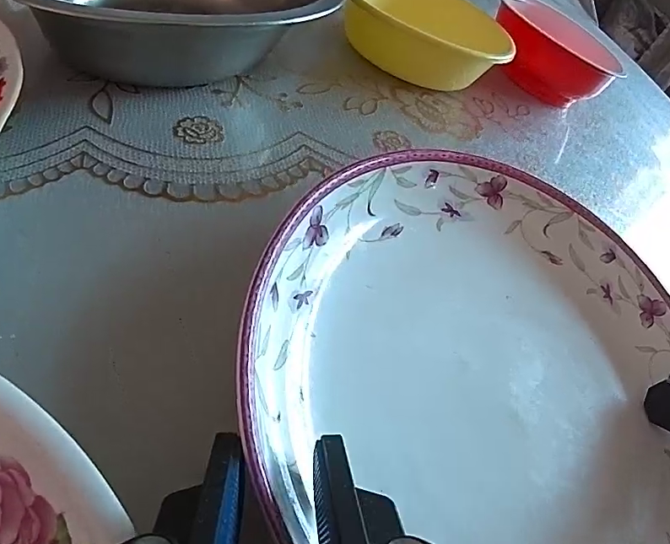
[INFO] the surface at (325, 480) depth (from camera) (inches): 4.0
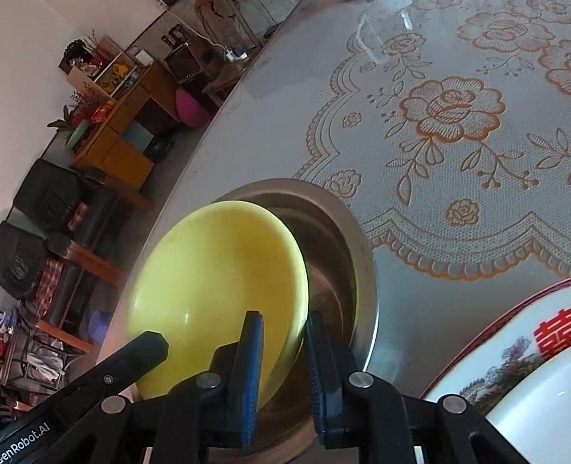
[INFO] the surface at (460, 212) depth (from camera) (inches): 6.6
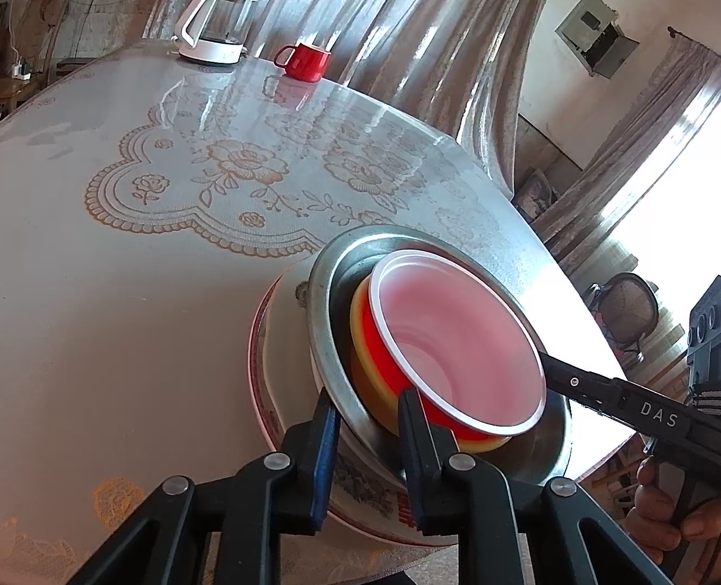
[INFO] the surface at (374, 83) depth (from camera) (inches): 66.0
